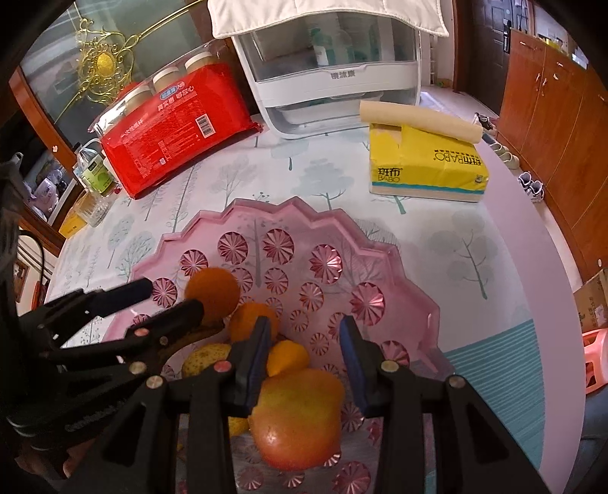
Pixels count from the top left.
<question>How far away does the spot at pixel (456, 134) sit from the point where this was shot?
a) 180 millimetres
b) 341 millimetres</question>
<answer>a) 180 millimetres</answer>
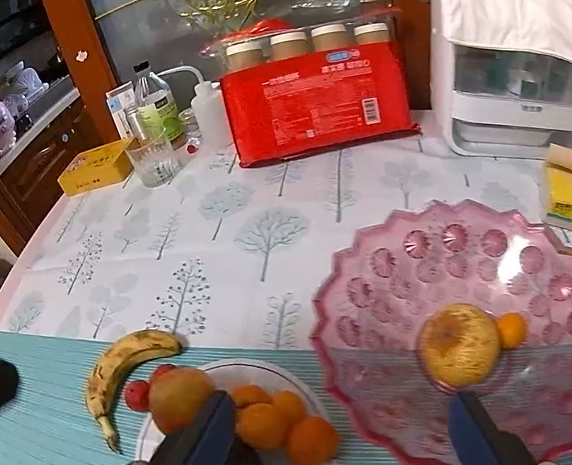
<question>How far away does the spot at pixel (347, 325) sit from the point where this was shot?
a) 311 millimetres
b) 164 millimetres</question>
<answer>a) 311 millimetres</answer>
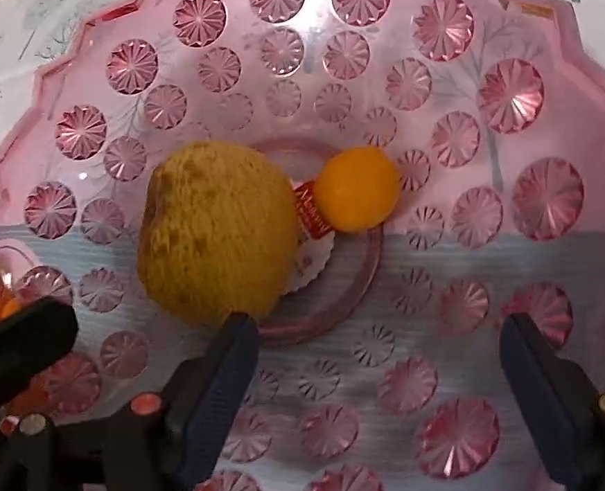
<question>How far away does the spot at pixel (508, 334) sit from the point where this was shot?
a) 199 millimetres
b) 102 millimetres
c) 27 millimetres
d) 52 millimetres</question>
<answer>b) 102 millimetres</answer>
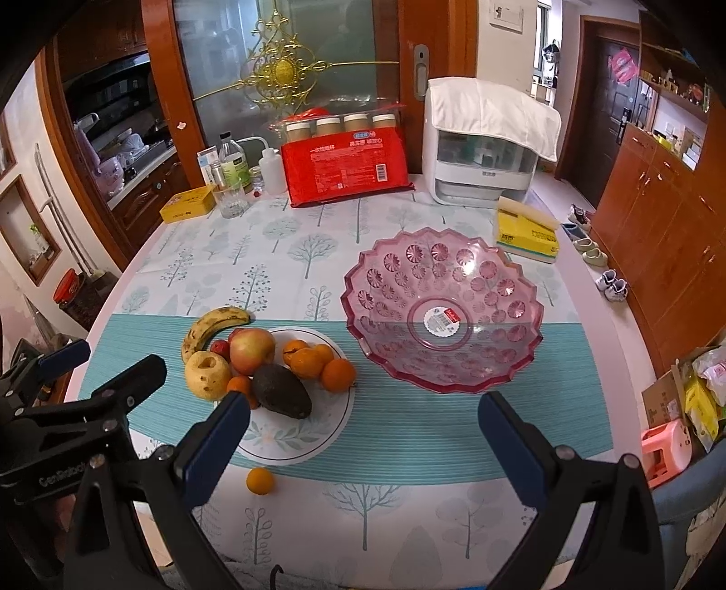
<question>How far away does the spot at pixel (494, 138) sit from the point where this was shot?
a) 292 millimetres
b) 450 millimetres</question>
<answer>b) 450 millimetres</answer>
